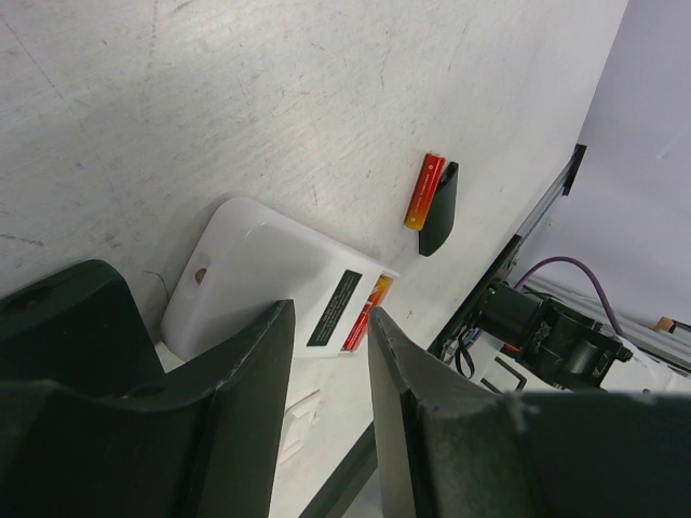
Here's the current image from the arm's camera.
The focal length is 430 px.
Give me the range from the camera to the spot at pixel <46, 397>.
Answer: 3.4 cm
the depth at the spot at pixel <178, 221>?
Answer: 12.2 cm
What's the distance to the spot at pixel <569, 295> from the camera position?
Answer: 77.2 cm
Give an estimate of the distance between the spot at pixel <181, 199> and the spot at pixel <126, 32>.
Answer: 4.3 cm
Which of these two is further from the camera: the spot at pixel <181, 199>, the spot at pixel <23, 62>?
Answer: The spot at pixel <181, 199>
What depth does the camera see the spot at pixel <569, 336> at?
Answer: 43.3 cm
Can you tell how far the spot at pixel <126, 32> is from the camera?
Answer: 8.9 cm
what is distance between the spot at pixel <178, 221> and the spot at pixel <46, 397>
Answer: 9.4 cm
